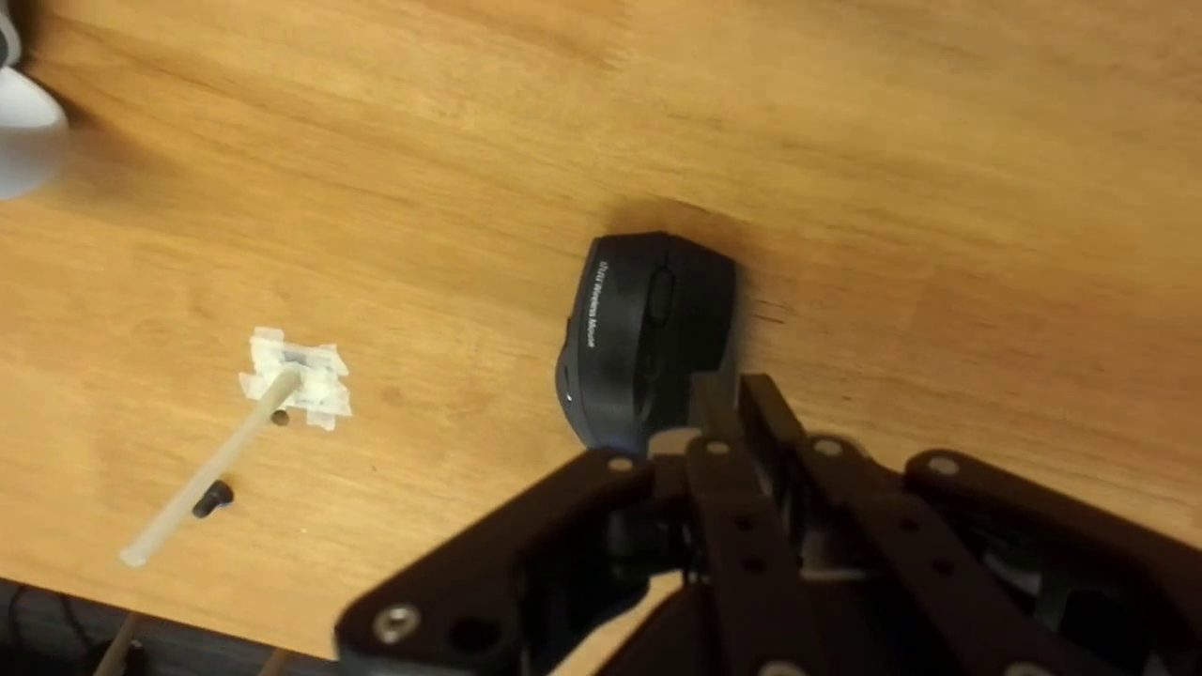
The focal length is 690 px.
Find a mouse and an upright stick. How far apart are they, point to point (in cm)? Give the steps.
Mouse: at (639, 337), depth ≈ 24.2 cm
Upright stick: at (212, 465), depth ≈ 25.1 cm
Gap in the image plane ≈ 16.2 cm
Depth gap = 25.1 - 24.2 = 0.9 cm
Straight-line distance = sqrt(gap in the image plane^2 + depth gap^2) = sqrt(16.2^2 + 0.9^2) = 16.2 cm
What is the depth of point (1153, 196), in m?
0.23
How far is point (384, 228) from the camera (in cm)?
26.3
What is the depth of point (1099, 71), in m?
0.22
